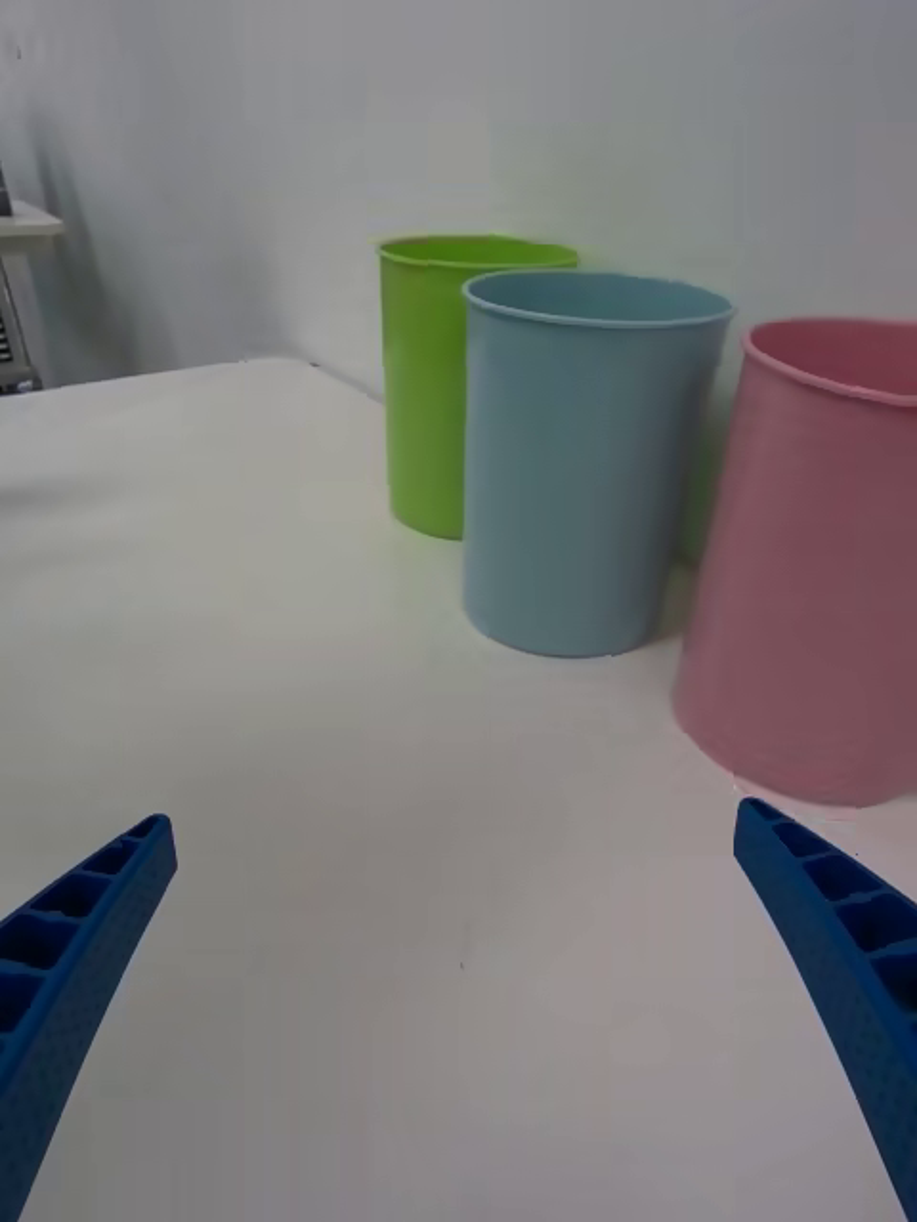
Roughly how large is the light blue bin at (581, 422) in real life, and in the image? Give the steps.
True size ~ 26.2 cm
Opposite edges: (597, 273), (597, 653)
Size in the image = 653 - 273 = 380 px
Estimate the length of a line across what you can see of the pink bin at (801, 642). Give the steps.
True size ~ 25.7 cm
Opposite edges: (795, 319), (795, 795)
Size in the image = 795 - 319 = 476 px
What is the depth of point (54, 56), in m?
1.486
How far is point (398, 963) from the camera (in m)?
0.324
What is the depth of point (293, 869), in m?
0.364
